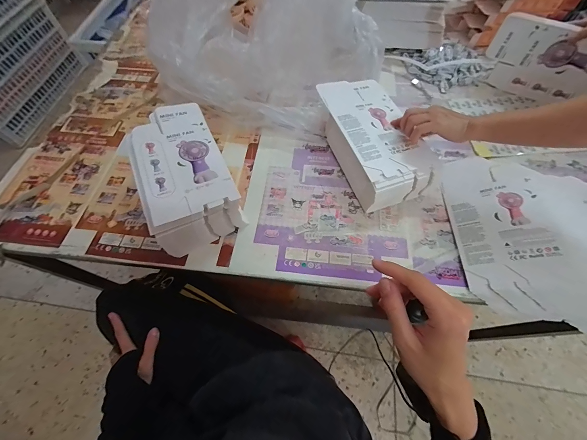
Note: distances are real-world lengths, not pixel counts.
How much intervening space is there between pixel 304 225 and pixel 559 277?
37.0 centimetres

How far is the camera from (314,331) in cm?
104.1

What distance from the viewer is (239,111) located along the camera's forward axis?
1.801 ft

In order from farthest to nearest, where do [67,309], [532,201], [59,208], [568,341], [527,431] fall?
1. [67,309]
2. [568,341]
3. [527,431]
4. [59,208]
5. [532,201]

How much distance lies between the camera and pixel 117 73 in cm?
68.3

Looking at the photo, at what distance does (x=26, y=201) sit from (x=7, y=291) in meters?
1.077

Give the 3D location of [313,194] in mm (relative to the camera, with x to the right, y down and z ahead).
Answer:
(39, -49, 503)

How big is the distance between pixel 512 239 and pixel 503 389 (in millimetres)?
879

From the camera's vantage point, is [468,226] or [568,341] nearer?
[468,226]

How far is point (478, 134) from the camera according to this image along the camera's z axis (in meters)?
0.408

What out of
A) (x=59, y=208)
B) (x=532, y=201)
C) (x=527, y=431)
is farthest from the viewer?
(x=527, y=431)

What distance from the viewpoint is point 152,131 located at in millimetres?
466

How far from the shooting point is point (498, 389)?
92.9cm

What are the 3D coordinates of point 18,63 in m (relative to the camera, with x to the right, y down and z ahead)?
(-1.556, -0.885, 1.475)

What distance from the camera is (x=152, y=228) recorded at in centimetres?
37.3

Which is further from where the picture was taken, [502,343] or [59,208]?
[502,343]

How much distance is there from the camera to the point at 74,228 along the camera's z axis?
0.468 meters

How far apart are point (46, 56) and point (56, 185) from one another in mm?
1782

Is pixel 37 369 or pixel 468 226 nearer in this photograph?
pixel 468 226

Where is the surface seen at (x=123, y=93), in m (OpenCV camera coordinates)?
(-0.415, -0.310, 0.638)

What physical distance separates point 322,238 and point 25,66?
2124 millimetres

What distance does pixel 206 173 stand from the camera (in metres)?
0.429

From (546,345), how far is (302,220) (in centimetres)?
117.9
